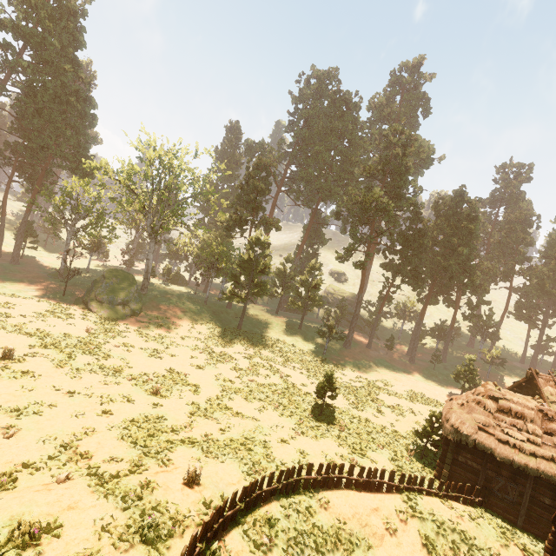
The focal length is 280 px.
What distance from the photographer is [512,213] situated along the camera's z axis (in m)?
61.2

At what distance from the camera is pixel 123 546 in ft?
25.3

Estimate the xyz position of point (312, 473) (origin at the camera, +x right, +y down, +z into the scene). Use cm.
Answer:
(180, 1025, 1462)

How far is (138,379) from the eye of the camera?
2000 centimetres

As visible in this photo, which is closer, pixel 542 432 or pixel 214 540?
pixel 214 540

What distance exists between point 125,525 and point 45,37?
53728mm

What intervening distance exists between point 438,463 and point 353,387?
39.6 feet

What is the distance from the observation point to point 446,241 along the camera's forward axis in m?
45.0

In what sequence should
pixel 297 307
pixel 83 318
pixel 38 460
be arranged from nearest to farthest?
1. pixel 38 460
2. pixel 83 318
3. pixel 297 307

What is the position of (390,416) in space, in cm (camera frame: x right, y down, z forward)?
(1012, 1246, 2500)

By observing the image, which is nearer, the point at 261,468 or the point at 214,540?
the point at 214,540

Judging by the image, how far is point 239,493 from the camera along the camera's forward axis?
11.8 meters

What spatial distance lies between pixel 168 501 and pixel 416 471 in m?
15.2

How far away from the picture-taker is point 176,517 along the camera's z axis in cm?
922

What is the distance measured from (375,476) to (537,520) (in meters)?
9.27

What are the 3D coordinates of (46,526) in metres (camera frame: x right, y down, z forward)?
(-6.18, 6.65, 7.43)

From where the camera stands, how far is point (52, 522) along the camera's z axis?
7.59 m

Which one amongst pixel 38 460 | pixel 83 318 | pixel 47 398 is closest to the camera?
pixel 38 460

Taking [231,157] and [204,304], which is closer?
[204,304]

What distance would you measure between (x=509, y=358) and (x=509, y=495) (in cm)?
5587

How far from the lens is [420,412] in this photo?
27.2m

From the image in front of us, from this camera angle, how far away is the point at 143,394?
59.2ft

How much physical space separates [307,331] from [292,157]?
38024 millimetres
